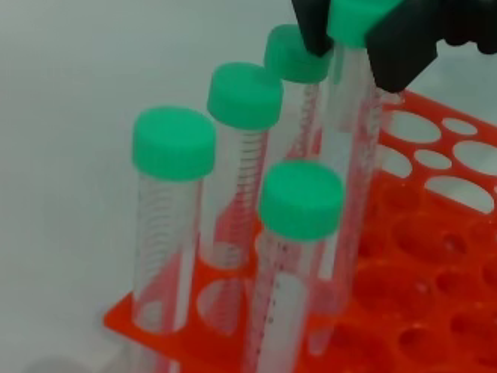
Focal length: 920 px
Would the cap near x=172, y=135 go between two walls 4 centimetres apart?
yes

